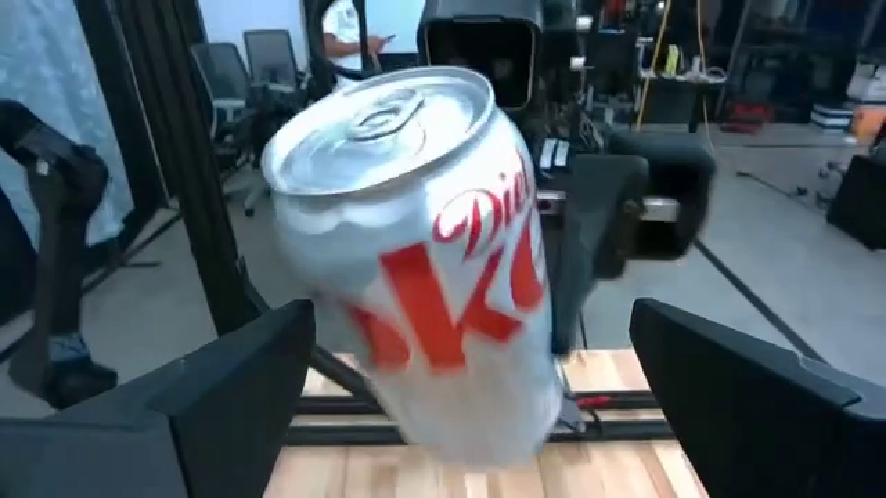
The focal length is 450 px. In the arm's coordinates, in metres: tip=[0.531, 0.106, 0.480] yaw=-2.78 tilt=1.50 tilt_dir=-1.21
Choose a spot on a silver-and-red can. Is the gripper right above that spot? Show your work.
Silver-and-red can: pixel (398, 166)
Where the gripper would land: (483, 321)
Offset right in the picture ~ -0.018 m
Offset up in the picture ~ 0.001 m
Picture right, in the arm's axes = (cos(yaw), sin(yaw)) = (cos(-2.78), sin(-2.78)) = (-0.935, -0.354)
Picture up, in the arm's axes = (-sin(yaw), cos(yaw)) = (0.354, -0.935)
Move = offset right * picture right + offset up * picture up = -0.018 * (-0.935, -0.354) + 0.001 * (0.354, -0.935) = (0.017, 0.005) m
Goal = tip + move = (0.531, 0.106) + (0.017, 0.005) = (0.548, 0.111) m
Distance to move = sqrt(0.017**2 + 0.005**2) = 0.018 m
Lined up (within 0.02 m)? 0.018 < 0.02, so yes
